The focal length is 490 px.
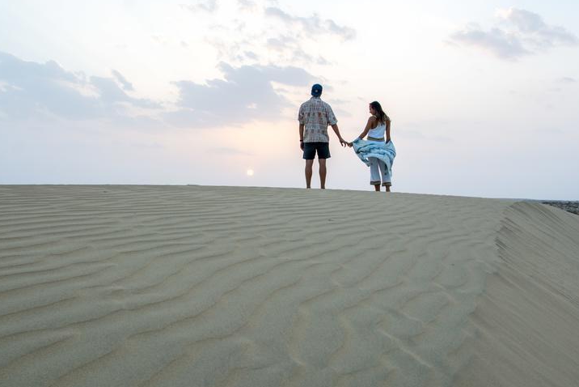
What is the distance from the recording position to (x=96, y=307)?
7.47 feet

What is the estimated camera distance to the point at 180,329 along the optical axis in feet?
7.13

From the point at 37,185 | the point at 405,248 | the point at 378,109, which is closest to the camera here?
the point at 405,248

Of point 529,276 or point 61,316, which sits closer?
point 61,316

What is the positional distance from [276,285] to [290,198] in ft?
12.5

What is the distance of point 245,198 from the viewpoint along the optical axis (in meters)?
6.37

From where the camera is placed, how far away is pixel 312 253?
11.8ft

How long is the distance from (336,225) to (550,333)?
2.20 meters

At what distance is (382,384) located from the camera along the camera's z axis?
1.98 meters

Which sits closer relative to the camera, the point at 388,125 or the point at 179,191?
the point at 179,191

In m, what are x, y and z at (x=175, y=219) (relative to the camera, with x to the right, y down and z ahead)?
(-1.01, 0.23, 4.42)

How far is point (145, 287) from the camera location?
8.54 ft

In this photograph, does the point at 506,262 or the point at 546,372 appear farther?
the point at 506,262

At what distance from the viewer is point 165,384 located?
178 cm

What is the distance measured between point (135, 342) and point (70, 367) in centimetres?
27

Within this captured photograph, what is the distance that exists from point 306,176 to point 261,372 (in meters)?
8.83

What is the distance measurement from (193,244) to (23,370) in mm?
1844

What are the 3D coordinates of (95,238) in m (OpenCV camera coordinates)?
(-1.35, 0.31, 3.48)

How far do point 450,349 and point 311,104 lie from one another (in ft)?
26.8

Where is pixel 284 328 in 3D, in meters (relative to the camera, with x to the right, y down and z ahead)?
(-0.02, 0.63, 2.32)

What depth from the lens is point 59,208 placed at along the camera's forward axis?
4567mm

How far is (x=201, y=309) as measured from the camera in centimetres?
240

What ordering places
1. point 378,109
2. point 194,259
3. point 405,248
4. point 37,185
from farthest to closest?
point 378,109 > point 37,185 > point 405,248 > point 194,259
